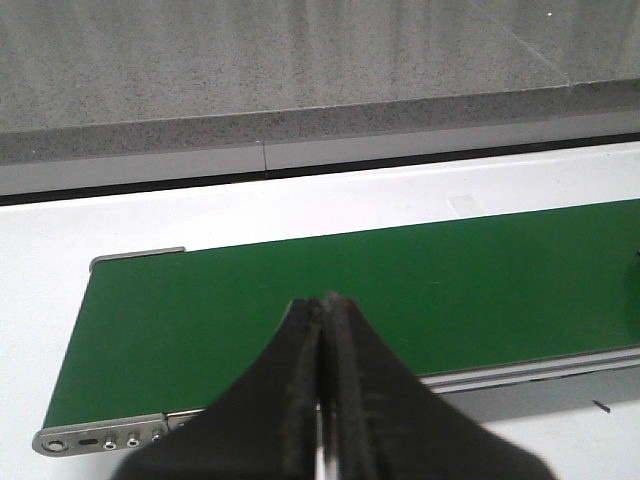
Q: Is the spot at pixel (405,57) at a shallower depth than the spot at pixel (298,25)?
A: yes
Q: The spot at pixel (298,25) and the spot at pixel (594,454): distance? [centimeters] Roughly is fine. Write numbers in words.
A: seventy centimetres
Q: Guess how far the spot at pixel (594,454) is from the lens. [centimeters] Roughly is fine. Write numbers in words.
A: thirty-five centimetres
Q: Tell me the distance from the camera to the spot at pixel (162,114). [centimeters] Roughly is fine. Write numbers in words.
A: fifty-six centimetres
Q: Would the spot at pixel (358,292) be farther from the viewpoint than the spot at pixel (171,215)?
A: no
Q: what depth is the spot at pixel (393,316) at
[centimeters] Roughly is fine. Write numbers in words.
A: thirty-six centimetres
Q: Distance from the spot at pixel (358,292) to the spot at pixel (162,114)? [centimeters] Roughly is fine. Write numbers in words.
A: thirty-three centimetres
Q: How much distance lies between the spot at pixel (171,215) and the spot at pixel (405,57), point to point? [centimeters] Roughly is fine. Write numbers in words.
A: thirty-eight centimetres
